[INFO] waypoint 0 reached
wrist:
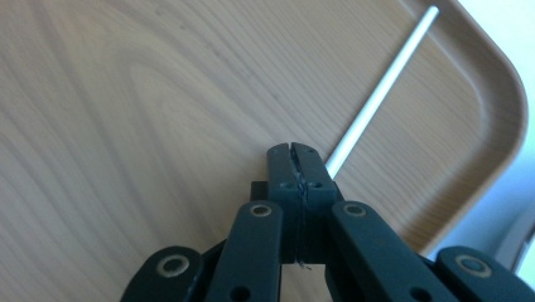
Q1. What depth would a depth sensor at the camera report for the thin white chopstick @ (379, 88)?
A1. Close to 0.121m.

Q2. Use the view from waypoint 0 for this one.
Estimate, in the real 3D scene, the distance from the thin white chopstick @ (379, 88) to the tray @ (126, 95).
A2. About 0.106m, straight-line.

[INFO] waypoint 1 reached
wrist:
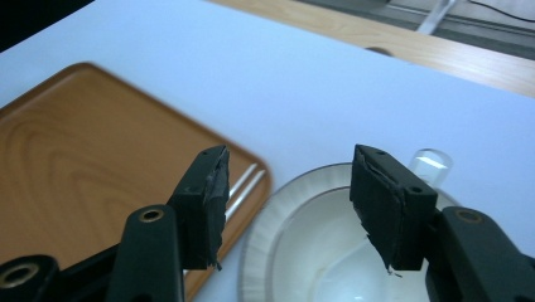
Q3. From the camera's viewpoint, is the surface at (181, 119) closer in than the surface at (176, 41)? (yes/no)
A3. yes

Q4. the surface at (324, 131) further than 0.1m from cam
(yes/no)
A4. yes

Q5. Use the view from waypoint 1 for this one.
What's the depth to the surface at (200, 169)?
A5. That's 0.084m.

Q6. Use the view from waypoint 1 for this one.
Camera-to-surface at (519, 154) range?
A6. About 0.261m.

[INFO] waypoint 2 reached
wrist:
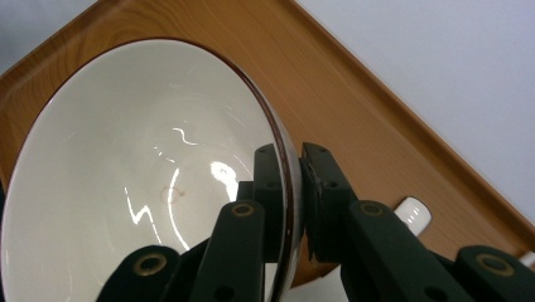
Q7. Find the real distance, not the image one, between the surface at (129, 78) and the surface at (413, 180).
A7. They're about 0.160m apart.

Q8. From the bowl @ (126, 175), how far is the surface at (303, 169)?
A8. That's roughly 0.111m.

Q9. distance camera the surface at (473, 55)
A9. Estimated at 0.175m.

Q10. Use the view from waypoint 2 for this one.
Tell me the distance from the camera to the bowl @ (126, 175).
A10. 0.153m.

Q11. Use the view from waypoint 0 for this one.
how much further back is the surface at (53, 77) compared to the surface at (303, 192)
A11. Roughly 0.031m.

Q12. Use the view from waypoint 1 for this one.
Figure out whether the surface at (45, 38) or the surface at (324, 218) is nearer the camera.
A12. Pretty sure it's the surface at (324, 218).

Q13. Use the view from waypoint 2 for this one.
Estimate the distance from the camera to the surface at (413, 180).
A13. The surface at (413, 180) sits about 0.160m away.

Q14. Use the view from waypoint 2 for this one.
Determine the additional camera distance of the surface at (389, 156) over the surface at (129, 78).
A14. It's 0.046m deeper.

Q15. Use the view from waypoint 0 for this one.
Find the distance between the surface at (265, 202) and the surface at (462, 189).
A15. They're about 0.096m apart.

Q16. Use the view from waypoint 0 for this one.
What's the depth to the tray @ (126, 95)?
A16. Approximately 0.109m.

